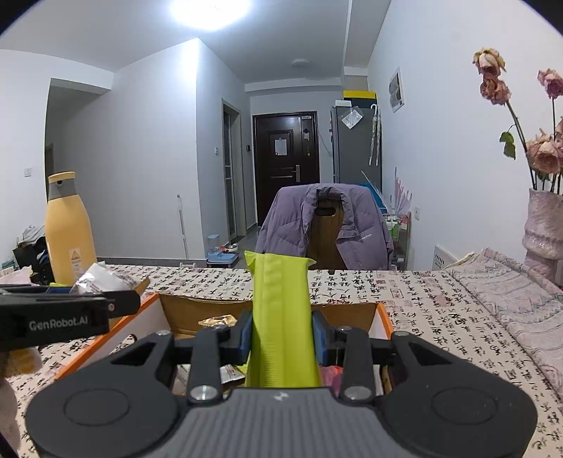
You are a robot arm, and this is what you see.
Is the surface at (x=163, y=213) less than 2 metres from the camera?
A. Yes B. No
B.

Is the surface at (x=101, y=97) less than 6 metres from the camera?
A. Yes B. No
A.

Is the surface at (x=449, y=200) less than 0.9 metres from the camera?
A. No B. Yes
A.

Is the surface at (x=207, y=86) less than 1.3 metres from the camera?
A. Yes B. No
B.

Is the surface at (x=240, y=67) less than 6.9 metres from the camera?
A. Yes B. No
A.

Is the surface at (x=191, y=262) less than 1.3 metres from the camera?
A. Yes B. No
B.

